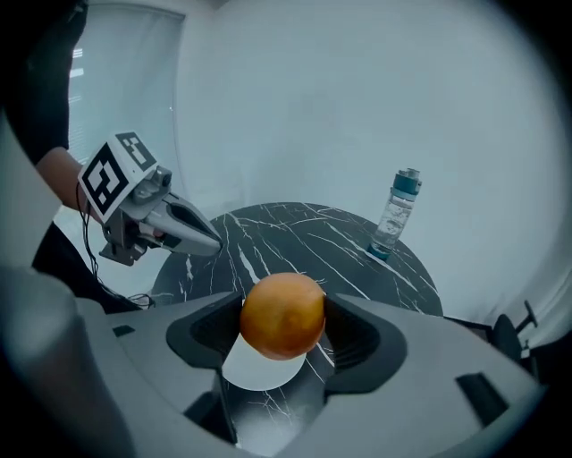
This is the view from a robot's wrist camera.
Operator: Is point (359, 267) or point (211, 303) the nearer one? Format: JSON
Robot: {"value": "point (211, 303)"}
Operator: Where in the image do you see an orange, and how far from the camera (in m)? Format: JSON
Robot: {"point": [283, 316], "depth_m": 0.07}
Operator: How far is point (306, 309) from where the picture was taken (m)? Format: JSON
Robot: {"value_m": 0.07}
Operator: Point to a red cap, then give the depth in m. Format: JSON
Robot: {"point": null, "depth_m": null}
